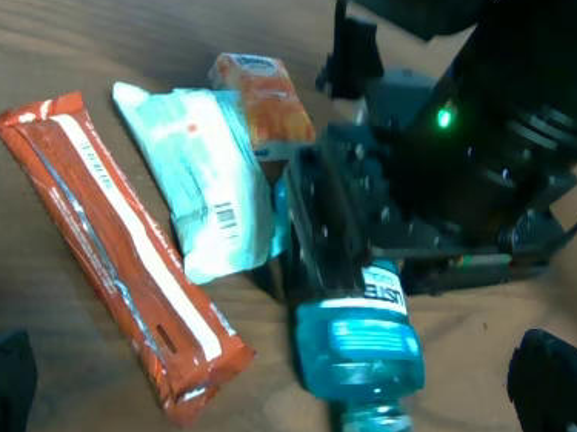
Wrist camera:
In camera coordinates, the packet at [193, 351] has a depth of 23 centimeters.
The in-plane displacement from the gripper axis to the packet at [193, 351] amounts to 3 centimeters to the left and 10 centimeters down.
